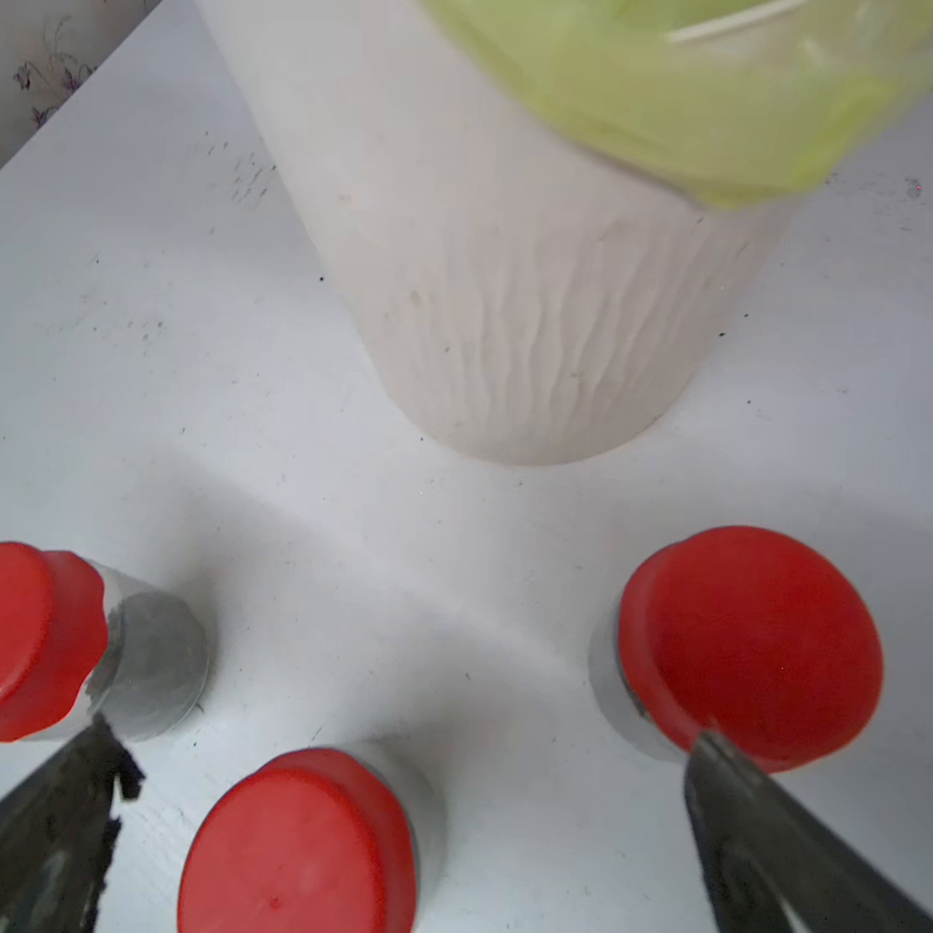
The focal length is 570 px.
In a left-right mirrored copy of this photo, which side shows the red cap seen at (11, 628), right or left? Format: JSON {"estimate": "right"}
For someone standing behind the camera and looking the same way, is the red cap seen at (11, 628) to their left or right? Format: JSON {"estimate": "left"}
